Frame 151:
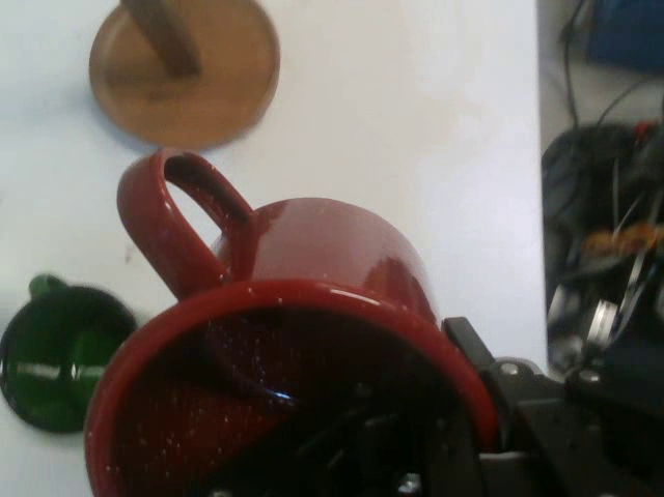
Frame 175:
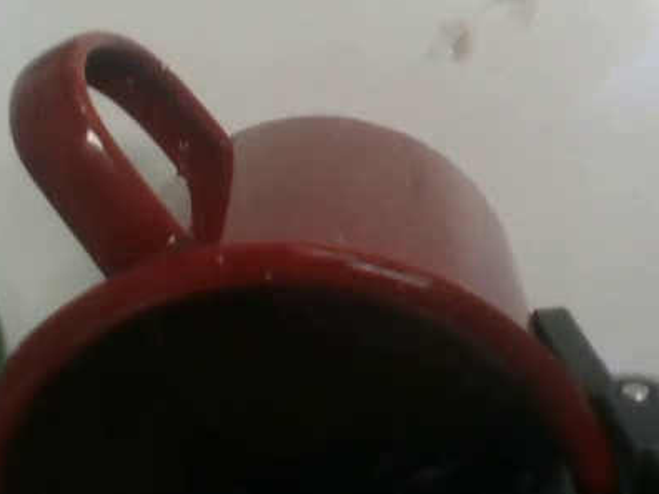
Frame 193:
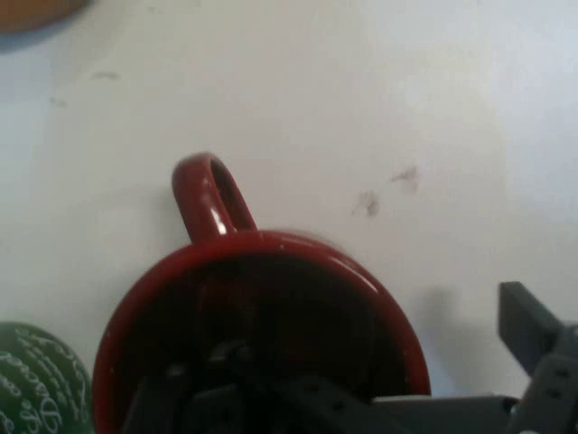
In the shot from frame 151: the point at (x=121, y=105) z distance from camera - 48.9 cm
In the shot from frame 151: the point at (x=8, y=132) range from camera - 50.8 cm
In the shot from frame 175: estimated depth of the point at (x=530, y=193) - 27.7 cm
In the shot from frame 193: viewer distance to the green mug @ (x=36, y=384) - 21.6 cm
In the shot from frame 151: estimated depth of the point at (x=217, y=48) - 50.2 cm
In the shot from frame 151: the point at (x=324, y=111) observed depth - 49.2 cm
